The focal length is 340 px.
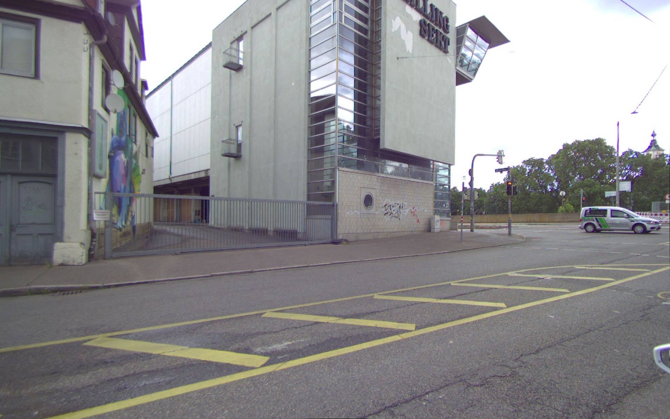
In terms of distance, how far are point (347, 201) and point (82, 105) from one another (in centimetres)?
1286

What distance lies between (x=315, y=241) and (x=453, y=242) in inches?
261

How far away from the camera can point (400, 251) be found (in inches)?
526

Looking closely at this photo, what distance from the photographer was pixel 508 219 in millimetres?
46917

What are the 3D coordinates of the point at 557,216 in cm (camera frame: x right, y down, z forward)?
(1594, 31, 2490)

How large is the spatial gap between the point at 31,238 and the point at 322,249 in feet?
28.3

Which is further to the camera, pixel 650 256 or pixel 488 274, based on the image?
pixel 650 256

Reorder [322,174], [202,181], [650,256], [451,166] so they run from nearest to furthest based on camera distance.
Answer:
1. [650,256]
2. [322,174]
3. [202,181]
4. [451,166]

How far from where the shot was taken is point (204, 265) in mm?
9262

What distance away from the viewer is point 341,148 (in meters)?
19.6

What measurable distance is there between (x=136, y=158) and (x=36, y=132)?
103ft

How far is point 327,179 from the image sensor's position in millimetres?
17693

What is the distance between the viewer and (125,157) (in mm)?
39865

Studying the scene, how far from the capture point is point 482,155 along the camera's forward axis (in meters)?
30.9

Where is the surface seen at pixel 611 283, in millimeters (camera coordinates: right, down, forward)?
(5829, 1455, 7302)

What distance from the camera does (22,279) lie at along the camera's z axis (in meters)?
6.87

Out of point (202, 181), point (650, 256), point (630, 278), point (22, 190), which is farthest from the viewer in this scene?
point (202, 181)

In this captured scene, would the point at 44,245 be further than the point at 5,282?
Yes

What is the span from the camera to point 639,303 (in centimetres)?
581

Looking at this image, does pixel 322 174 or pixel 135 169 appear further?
pixel 135 169

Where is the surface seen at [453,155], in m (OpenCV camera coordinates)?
(9.02, -4.17, 26.61)

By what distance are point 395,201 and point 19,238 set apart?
1822 centimetres

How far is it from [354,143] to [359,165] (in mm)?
1269
